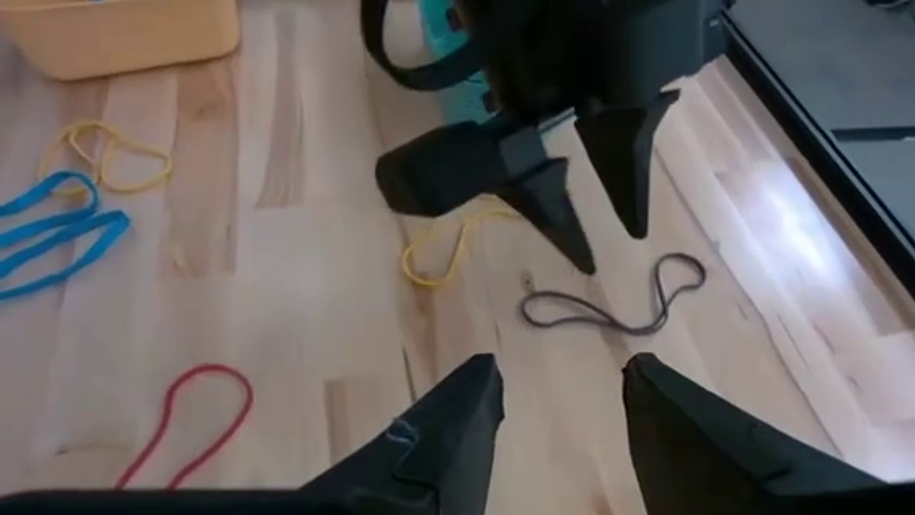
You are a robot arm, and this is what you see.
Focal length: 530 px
How far must I push the gripper forward so the fingertips line up with the yellow basket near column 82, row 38, in centimetres? Leave out the unit.
30.0
For alignment with the yellow basket, what lateral step should the arm take, in centimetres? Leave out the unit. Count right as positive.
-30.9
From the end effector's own viewpoint, up or down to point at the yellow basket?
up
